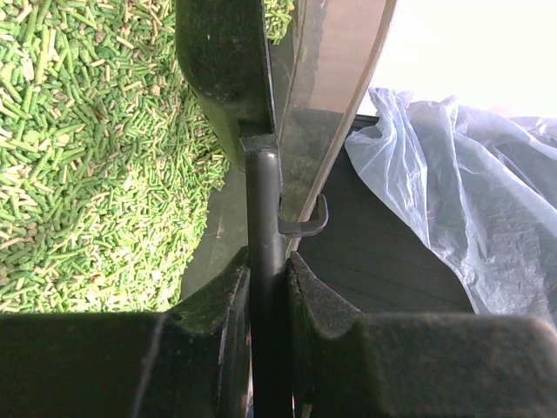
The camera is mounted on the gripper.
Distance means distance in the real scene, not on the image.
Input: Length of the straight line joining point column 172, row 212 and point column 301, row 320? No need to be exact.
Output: 6 inches.
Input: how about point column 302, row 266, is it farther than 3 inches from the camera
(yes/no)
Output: Yes.
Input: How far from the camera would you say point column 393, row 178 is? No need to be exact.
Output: 8 inches.
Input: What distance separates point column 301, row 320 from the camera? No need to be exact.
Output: 3 inches.
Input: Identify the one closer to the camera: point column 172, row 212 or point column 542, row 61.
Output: Point column 172, row 212.
